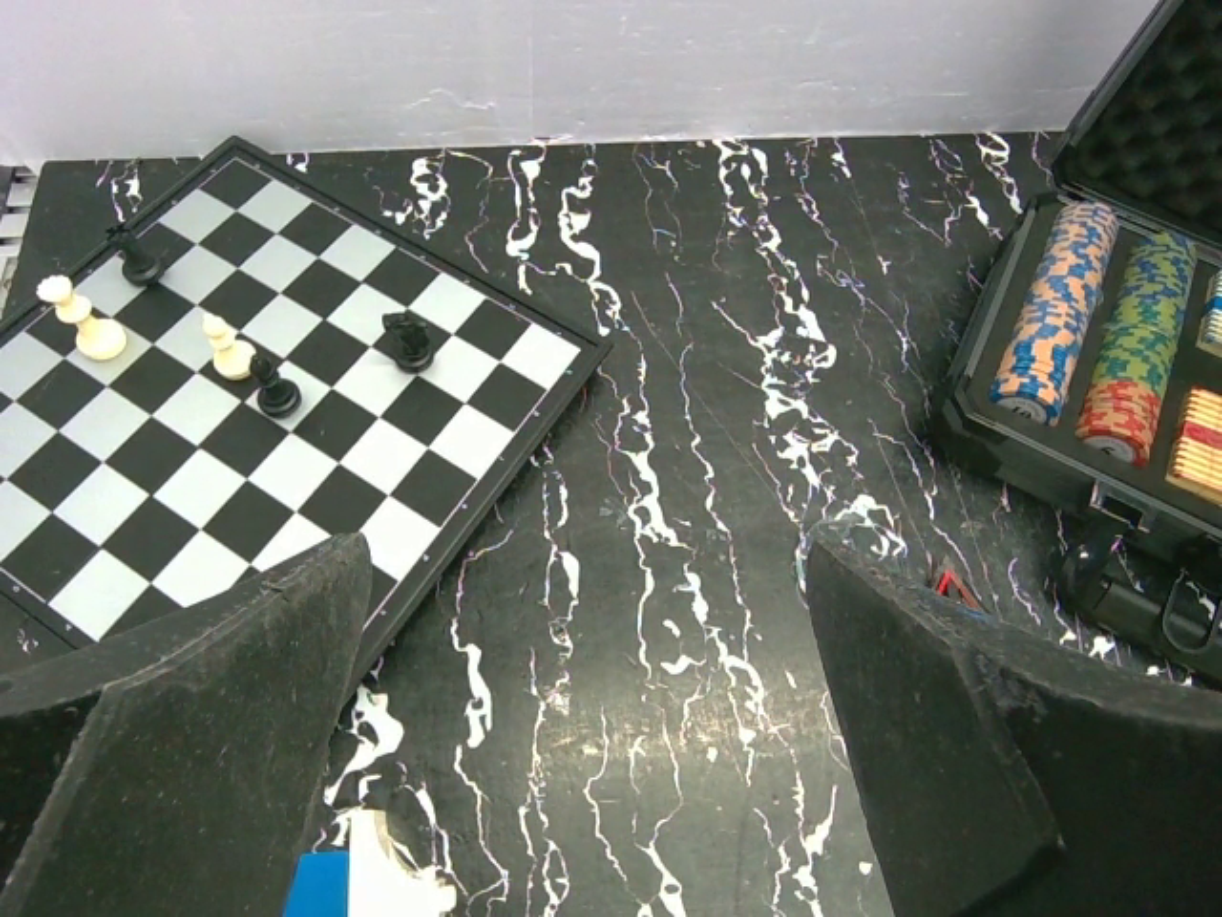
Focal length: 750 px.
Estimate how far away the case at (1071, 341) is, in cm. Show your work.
Physical span ≈ 14.6 cm
Opposite edges: (965, 341), (1196, 341)
Span in pixels = 1196 - 965 = 231 px
Depth = focal length · physical span / span in pixels = 750 · 14.6 / 231 = 47.4 cm
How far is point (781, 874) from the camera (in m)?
0.364
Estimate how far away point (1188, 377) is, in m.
0.446
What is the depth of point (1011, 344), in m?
0.446
